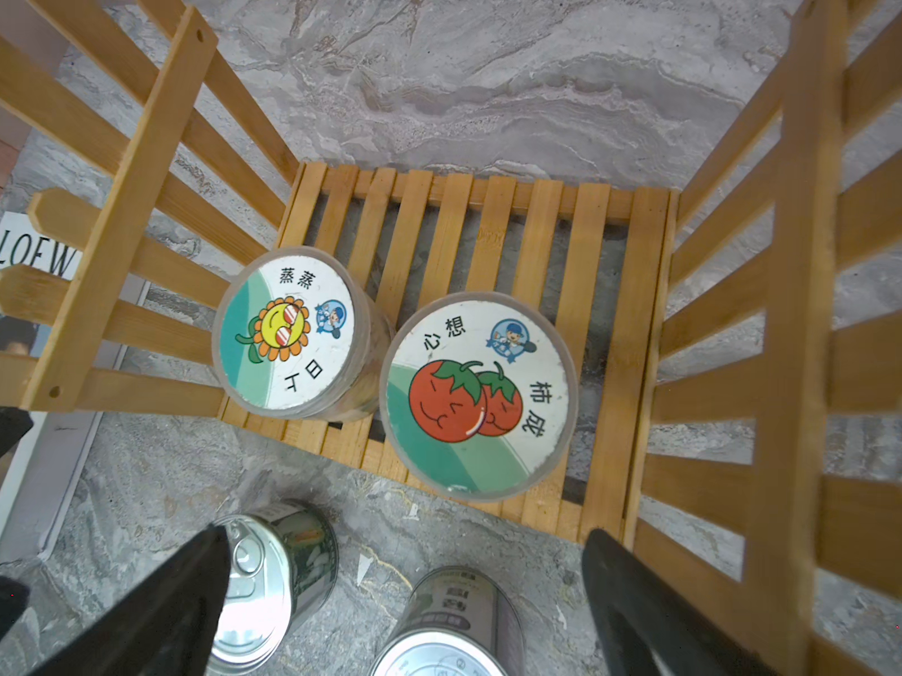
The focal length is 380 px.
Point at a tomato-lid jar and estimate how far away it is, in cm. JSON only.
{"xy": [480, 381], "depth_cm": 16.0}
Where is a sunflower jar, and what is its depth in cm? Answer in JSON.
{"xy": [300, 334], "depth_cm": 18.8}
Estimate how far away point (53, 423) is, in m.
0.315
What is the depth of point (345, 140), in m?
0.350
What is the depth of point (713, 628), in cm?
6.5
